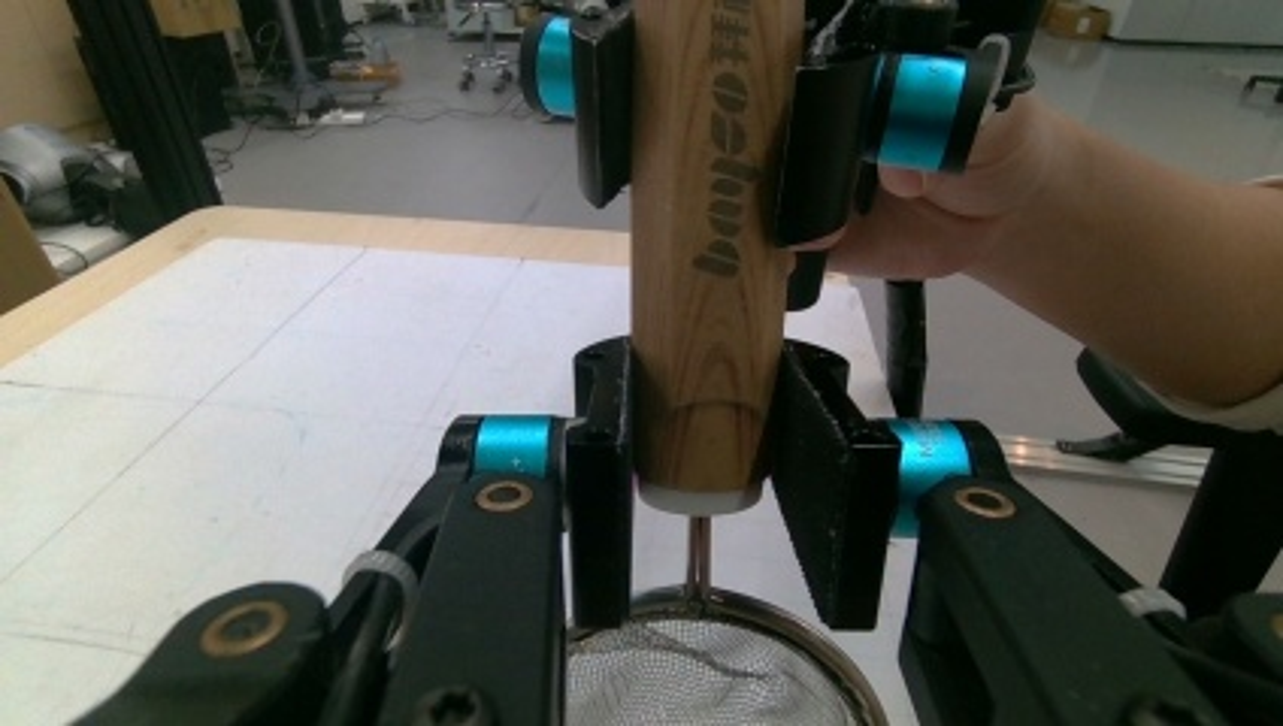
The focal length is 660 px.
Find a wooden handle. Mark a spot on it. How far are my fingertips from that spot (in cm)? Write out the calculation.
Where the fingertips would meet: at (697, 406), depth ~ 11.4 cm
Wooden handle: at (718, 46), depth ~ 7.9 cm
Ahead = object depth - fingertip depth = 7.9 - 11.4 = -3.5 cm
Right of the fingertips ~ 0.0 cm
Down from the fingertips ~ -4.6 cm
Straight-line distance = sqrt(ahead**2 + right**2 + down**2) = sqrt((-3.5)**2 + 0.0**2 + (-4.6)**2) = 5.8 cm
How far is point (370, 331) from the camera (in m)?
0.414
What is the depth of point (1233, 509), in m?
0.419
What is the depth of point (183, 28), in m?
2.619
